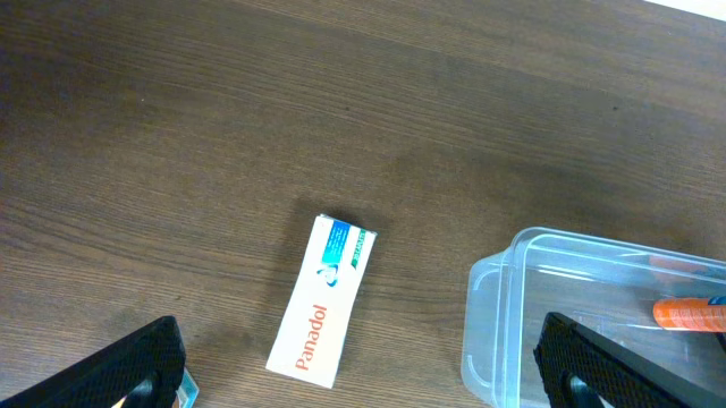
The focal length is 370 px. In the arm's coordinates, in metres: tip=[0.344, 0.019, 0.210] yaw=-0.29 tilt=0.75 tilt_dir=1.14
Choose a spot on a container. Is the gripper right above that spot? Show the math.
Container: pixel (591, 278)
Going straight down, the gripper lands at: (330, 320)
Offset right in the image ≈ 0.246 m
Offset up in the image ≈ 0.038 m
Image right, in the arm's axes = (cos(yaw), sin(yaw)) = (cos(-0.29), sin(-0.29)) = (0.958, -0.286)
Image up, in the arm's axes = (-sin(yaw), cos(yaw)) = (0.286, 0.958)
Move = offset right * image right + offset up * image up = 0.246 * (0.958, -0.286) + 0.038 * (0.286, 0.958) = (0.247, -0.034) m
Goal = tip + move = (0.344, 0.019) + (0.247, -0.034) = (0.591, -0.015) m
Length of the move = sqrt(0.247^2 + (-0.034)^2) = 0.249 m
Lined up (within 0.02 m)? 0.249 >= 0.02, so no
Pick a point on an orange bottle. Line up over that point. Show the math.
Orange bottle: pixel (697, 315)
Going straight down, the gripper lands at: (330, 320)
Offset right in the image ≈ 0.304 m
Offset up in the image ≈ 0.005 m
Image right, in the arm's axes = (cos(yaw), sin(yaw)) = (cos(-0.29), sin(-0.29)) = (0.958, -0.286)
Image up, in the arm's axes = (-sin(yaw), cos(yaw)) = (0.286, 0.958)
Move = offset right * image right + offset up * image up = 0.304 * (0.958, -0.286) + 0.005 * (0.286, 0.958) = (0.293, -0.082) m
Goal = tip + move = (0.344, 0.019) + (0.293, -0.082) = (0.637, -0.063) m
Length of the move = sqrt(0.293^2 + (-0.082)^2) = 0.304 m
Lined up before the move (within 0.02 m)? 0.304 >= 0.02, so no
